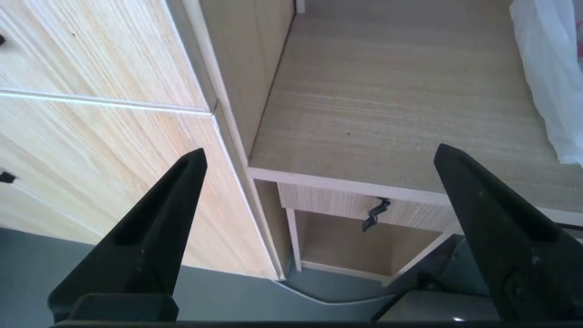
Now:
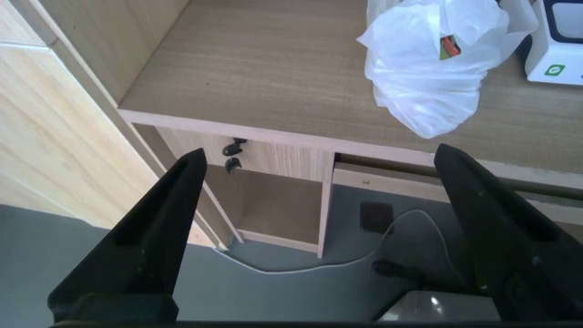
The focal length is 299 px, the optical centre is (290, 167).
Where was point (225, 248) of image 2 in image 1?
[284, 278]
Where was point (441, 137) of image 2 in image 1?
out of view
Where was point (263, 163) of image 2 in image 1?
[395, 216]
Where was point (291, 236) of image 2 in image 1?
[360, 267]
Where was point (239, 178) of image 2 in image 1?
hidden
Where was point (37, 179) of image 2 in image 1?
[103, 221]
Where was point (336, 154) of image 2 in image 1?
hidden
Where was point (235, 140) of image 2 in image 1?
[381, 200]
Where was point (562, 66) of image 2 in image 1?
out of view
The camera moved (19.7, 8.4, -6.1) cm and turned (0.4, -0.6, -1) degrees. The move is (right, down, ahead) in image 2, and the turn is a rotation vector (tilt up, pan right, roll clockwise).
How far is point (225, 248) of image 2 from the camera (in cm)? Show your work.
Match in image 1: (284, 278)
Lens distortion: small
Corrected for the turn = (284, 278) rotated by (-0.4, 0.6, 1) degrees = (285, 280)
Disparity in x = 285 - 225 = 60 px
Pixels from centre = 285 - 290 = -5 px
Depth = (focal length * move right - pixels from centre * move ahead) / disparity = (299 * 19.7 - (-5) * (-6.1)) / 60 = (5890.3 - 30.5) / 60 = 5859.8 / 60 = 97.7 cm
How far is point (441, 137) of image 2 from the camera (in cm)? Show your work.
Match in image 1: out of view, so can't triangulate
Depth ~ 37.1 cm
